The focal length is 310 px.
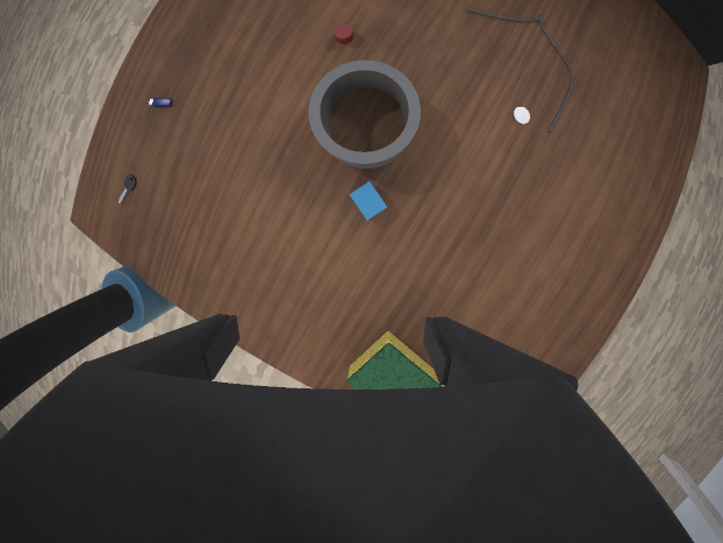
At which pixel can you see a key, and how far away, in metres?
(128, 185), 0.311 metres

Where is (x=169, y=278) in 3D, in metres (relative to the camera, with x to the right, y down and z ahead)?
(-0.241, 0.008, 0.342)

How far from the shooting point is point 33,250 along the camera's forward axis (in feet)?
3.428

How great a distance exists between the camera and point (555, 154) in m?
0.281

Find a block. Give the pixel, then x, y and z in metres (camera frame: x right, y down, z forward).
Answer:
(367, 200), at (0.006, -0.067, 0.291)

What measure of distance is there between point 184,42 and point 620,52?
0.554 meters

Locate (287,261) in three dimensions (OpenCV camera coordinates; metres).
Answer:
(-0.079, -0.011, 0.327)

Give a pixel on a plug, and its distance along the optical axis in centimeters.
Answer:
(160, 102), 28.3 centimeters

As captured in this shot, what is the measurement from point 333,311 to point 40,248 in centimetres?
183.4

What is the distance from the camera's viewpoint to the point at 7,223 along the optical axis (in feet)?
3.352

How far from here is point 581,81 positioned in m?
0.255

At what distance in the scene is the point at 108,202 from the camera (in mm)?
322

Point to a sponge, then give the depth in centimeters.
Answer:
(391, 368), 31.3 centimeters

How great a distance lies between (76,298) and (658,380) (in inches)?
116.51

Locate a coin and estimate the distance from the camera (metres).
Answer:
[521,115], 0.272 metres

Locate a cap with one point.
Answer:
(343, 34)

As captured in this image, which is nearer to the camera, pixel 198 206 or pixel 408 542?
pixel 408 542

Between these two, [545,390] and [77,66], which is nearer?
[545,390]

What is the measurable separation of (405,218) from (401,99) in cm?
11.7

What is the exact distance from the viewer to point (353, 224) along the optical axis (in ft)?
1.030

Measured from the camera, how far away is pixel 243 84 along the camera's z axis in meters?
0.282

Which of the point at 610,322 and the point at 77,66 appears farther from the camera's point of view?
the point at 77,66

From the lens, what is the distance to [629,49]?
9.07 inches
